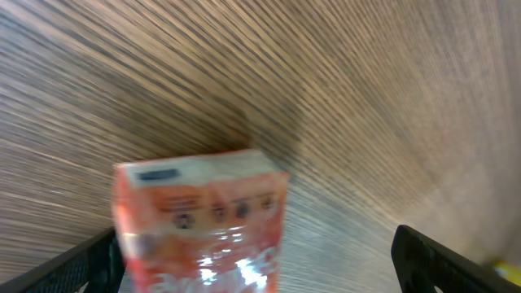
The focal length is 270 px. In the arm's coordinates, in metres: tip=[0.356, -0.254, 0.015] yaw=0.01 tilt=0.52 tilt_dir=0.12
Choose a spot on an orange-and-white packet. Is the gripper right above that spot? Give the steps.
Orange-and-white packet: pixel (203, 224)
Going straight down, the gripper lands at: (228, 202)
Error right in the picture ~ -0.020 m
Error up in the picture ~ 0.016 m, ignoring height (the point only appears below the landing spot because of the viewpoint)
Picture right, in the arm's axes = (cos(yaw), sin(yaw)) = (cos(0.01), sin(0.01)) = (1.000, 0.010)
Picture up, in the arm's axes = (-sin(yaw), cos(yaw)) = (-0.010, 1.000)
Move = error right * picture right + error up * picture up = -0.020 * (1.000, 0.010) + 0.016 * (-0.010, 1.000) = (-0.020, 0.016) m
New position = tip + move = (0.356, -0.254) + (-0.020, 0.016) = (0.336, -0.238) m
Distance to move = sqrt((-0.020)**2 + 0.016**2) = 0.026 m
Lined up (within 0.02 m)? 0.026 >= 0.02, so no
